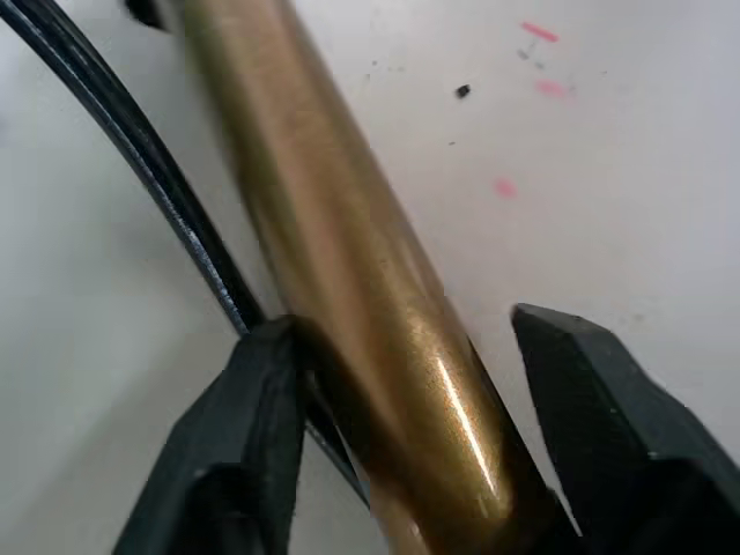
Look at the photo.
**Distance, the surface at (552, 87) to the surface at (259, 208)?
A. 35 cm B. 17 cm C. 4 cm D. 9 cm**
D

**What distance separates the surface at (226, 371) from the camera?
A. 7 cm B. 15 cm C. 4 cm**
A

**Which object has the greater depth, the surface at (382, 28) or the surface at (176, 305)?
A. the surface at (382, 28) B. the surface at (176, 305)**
A

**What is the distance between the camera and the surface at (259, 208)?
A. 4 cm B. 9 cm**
B

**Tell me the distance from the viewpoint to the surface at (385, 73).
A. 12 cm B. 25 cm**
A

